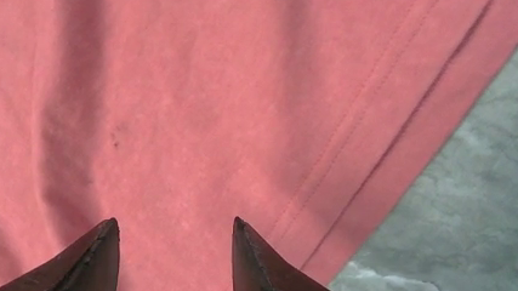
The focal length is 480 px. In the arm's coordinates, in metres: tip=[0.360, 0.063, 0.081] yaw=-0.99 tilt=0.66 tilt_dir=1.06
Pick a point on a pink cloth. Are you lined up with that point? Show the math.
Pink cloth: at (30, 63)
Going straight down, the gripper lands at: (232, 172)
Error right in the image ≈ -0.101 m
Error up in the image ≈ 0.045 m
Image right, in the arm's axes = (cos(yaw), sin(yaw)) = (cos(-0.99), sin(-0.99)) = (0.549, -0.836)
Image up, in the arm's axes = (-sin(yaw), cos(yaw)) = (0.836, 0.549)
Move = error right × image right + error up × image up = -0.101 × (0.549, -0.836) + 0.045 × (0.836, 0.549) = (-0.018, 0.109) m
New position = tip + move = (0.360, 0.063) + (-0.018, 0.109) = (0.342, 0.172) m
Length of the move = √((-0.018)² + 0.109²) = 0.110 m
Lined up (within 0.02 m)? 0.110 ≥ 0.02, so no
